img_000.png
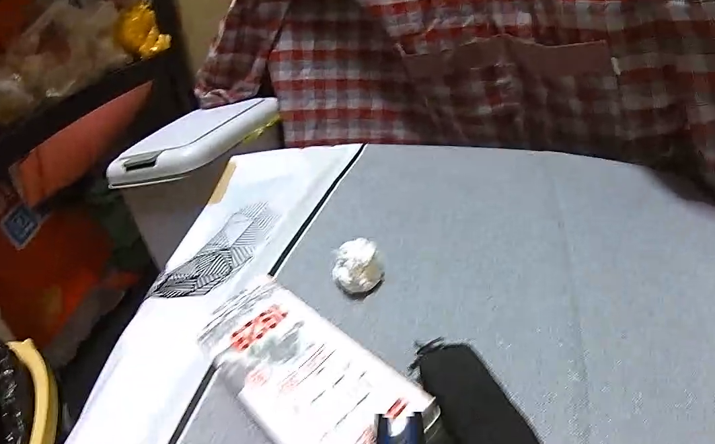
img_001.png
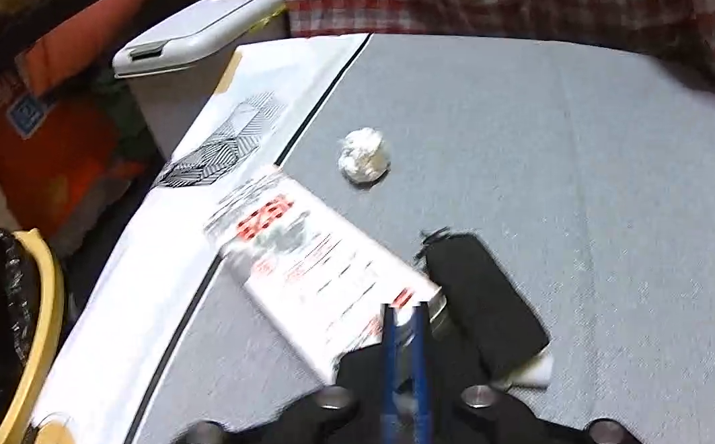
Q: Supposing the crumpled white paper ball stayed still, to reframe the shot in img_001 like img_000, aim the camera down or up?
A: up
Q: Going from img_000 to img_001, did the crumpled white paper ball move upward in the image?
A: yes
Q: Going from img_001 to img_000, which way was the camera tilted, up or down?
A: up
